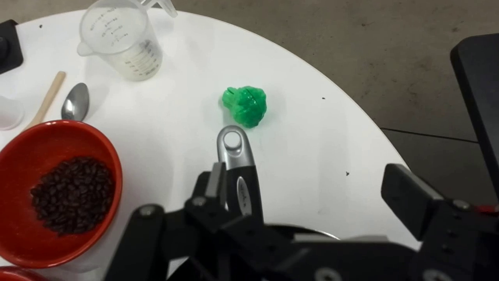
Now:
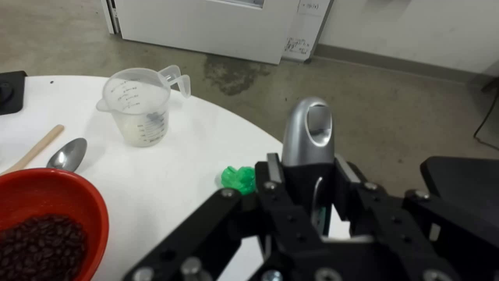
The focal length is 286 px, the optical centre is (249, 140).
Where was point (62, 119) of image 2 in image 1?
[61, 65]
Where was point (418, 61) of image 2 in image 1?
out of view
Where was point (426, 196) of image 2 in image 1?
on the gripper
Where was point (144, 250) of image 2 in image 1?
[162, 178]
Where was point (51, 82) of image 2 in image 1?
[40, 26]
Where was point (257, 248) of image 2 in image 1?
[266, 165]
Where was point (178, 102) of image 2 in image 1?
[169, 22]
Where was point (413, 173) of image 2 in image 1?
hidden
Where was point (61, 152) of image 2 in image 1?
[68, 100]
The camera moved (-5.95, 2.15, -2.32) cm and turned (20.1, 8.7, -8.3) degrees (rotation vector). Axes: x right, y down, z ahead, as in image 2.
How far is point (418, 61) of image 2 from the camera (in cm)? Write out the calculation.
Same point in image 1: out of view, so can't triangulate
Depth by eye ≈ 191.2 cm
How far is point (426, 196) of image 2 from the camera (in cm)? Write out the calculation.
Same point in image 1: it moves with the camera, so can't triangulate
Depth by eye ≈ 12.0 cm
